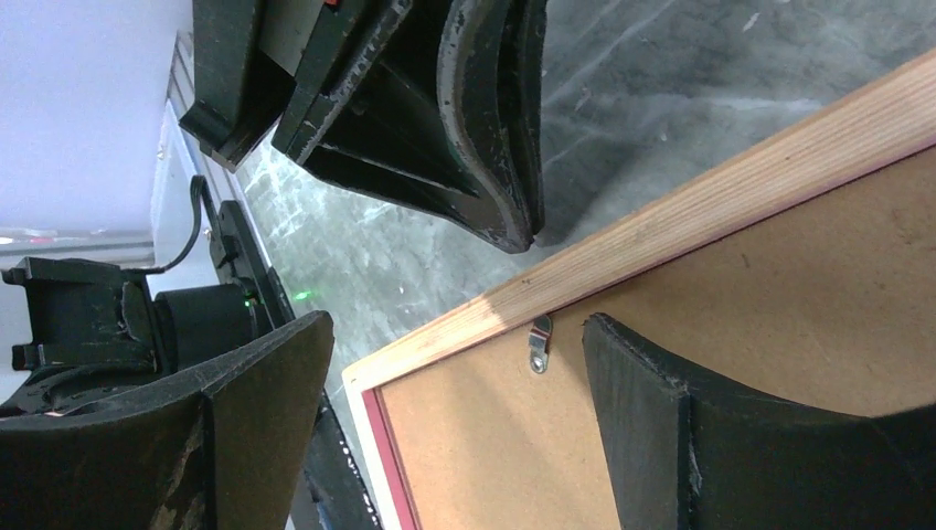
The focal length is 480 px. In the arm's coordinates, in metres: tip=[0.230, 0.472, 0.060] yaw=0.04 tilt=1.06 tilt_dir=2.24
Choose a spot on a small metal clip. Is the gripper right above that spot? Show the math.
Small metal clip: at (539, 345)
Where the gripper would land: (511, 312)
Offset right in the picture ≈ 0.006 m
Offset up in the picture ≈ -0.012 m
Picture right, in the arm's axes = (cos(yaw), sin(yaw)) = (cos(0.04), sin(0.04)) = (0.999, 0.040)
Picture up, in the arm's axes = (-sin(yaw), cos(yaw)) = (-0.040, 0.999)
Move = offset right × picture right + offset up × picture up = 0.006 × (0.999, 0.040) + (-0.012) × (-0.040, 0.999) = (0.006, -0.012) m
New position = tip + move = (0.230, 0.472) + (0.006, -0.012) = (0.236, 0.460) m
Distance to move = √(0.006² + (-0.012)²) = 0.013 m
Lined up (within 0.02 m)? 0.013 < 0.02, so yes
